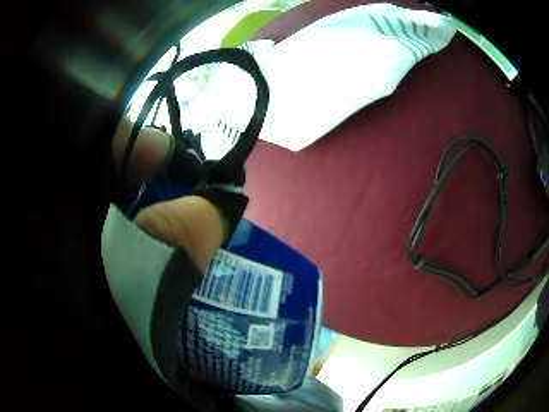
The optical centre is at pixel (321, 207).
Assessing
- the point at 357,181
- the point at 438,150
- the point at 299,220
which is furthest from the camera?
the point at 299,220

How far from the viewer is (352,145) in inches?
4.90

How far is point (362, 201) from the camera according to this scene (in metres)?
0.133

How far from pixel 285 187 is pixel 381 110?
0.488 ft

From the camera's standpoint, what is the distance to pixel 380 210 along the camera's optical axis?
4.95 inches

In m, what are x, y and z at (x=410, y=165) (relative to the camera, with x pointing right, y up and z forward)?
(0.076, 0.036, 0.101)

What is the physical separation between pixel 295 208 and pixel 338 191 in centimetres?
6.9

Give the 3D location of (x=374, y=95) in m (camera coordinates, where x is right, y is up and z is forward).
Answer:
(0.043, 0.091, 0.084)

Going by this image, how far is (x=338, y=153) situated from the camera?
0.441ft

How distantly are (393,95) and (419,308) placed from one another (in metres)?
0.237

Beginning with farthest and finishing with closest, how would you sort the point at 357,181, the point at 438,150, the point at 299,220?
the point at 299,220
the point at 357,181
the point at 438,150

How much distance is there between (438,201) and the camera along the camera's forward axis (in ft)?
0.303

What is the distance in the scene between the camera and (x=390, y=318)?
0.471ft

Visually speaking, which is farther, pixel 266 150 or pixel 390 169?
pixel 266 150

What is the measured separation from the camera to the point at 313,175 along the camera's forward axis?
15.8 cm

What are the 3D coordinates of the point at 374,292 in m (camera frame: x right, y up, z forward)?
(0.067, -0.108, 0.150)

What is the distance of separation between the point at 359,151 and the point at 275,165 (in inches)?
4.80

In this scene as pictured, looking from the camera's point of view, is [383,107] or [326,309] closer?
[383,107]

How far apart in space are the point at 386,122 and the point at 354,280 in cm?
18.1

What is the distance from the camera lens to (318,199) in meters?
0.163

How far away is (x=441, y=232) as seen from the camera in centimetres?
9.4

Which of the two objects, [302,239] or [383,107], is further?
[302,239]

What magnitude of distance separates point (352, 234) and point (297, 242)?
92 millimetres
